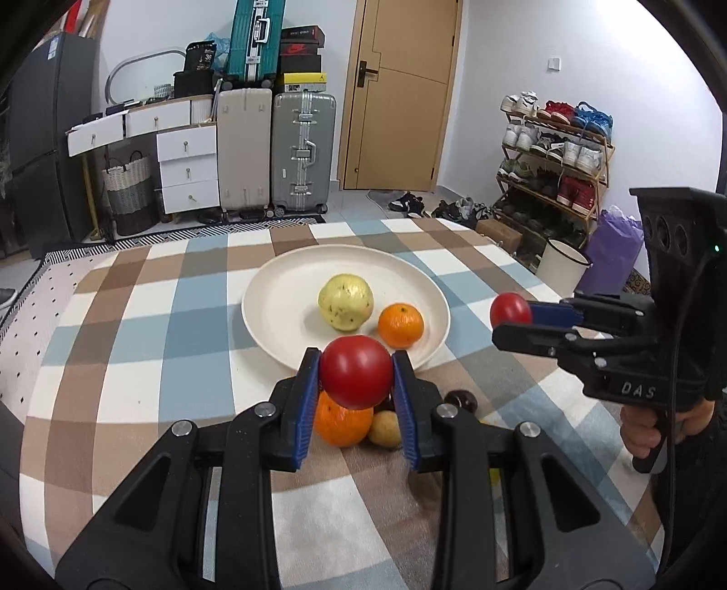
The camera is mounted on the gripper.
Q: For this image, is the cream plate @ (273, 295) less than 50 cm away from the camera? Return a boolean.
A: true
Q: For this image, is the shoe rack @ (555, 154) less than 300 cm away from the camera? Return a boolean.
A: true
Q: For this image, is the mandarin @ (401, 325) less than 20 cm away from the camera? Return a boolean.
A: false
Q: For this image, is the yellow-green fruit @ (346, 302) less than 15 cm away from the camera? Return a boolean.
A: false
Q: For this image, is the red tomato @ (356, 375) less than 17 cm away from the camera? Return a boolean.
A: true
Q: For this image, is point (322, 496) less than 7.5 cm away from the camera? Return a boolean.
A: false
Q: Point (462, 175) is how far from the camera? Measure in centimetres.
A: 258.1 cm
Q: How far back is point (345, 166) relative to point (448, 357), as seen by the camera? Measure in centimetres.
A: 216.5 cm
